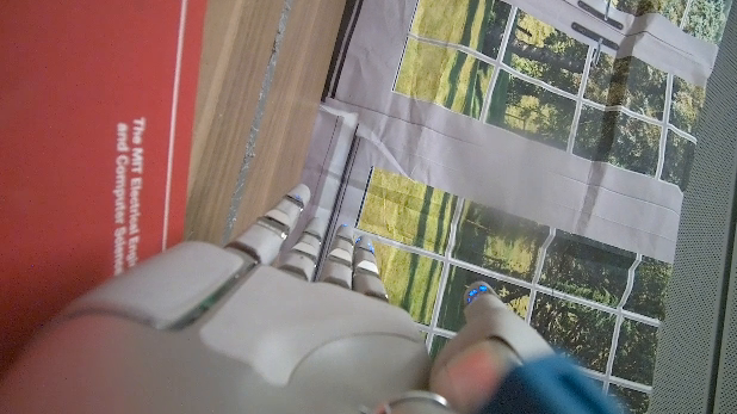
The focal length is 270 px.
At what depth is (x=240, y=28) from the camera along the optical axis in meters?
0.20

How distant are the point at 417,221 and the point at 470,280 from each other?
15.4cm

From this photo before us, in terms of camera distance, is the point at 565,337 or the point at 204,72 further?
the point at 565,337

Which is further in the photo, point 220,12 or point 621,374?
point 621,374

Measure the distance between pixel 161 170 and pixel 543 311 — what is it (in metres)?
0.64

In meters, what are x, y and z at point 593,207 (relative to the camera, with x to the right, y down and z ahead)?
(0.462, 0.001, 0.534)

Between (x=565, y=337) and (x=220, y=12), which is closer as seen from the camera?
(x=220, y=12)

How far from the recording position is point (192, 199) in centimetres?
19.3

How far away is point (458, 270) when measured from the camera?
522 millimetres

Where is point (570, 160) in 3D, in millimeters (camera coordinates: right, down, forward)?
(419, -88, 544)

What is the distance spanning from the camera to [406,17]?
1.830ft

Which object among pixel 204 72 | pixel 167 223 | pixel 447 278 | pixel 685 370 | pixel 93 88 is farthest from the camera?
pixel 685 370

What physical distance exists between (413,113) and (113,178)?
0.51 m

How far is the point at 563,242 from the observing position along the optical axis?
53.3 cm

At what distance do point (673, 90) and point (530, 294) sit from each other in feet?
1.70

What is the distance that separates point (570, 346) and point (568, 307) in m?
0.07

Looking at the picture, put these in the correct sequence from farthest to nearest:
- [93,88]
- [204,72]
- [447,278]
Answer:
[447,278], [204,72], [93,88]

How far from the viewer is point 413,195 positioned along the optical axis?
1.720 feet

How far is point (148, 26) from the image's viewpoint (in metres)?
0.09

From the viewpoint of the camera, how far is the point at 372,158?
1.727 feet

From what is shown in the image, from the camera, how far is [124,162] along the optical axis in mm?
89

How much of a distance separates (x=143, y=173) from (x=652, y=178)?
0.80m

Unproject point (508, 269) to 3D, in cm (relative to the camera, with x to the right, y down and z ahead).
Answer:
(28.8, 11.8, 53.3)
